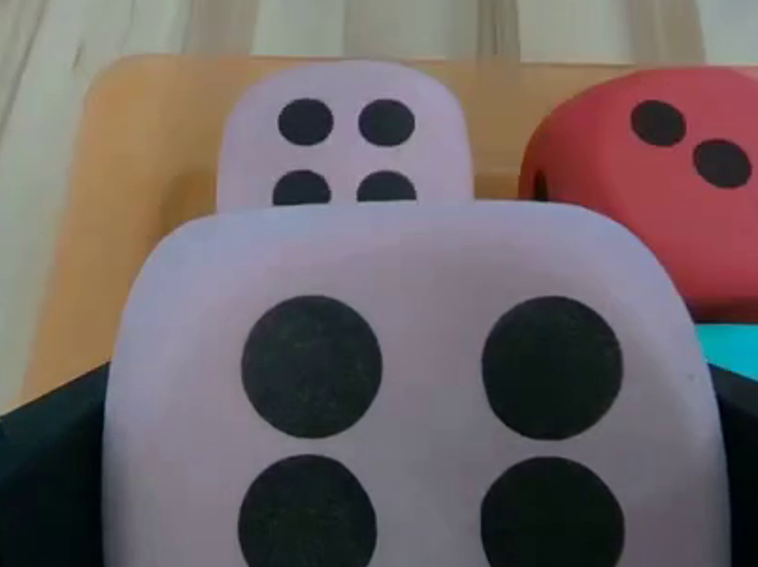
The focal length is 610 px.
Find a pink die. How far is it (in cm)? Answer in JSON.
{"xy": [415, 413], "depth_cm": 7.4}
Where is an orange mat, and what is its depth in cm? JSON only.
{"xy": [153, 113], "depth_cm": 23.8}
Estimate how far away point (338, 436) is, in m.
0.073
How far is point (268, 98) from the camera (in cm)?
19.3
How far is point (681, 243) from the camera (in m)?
0.172
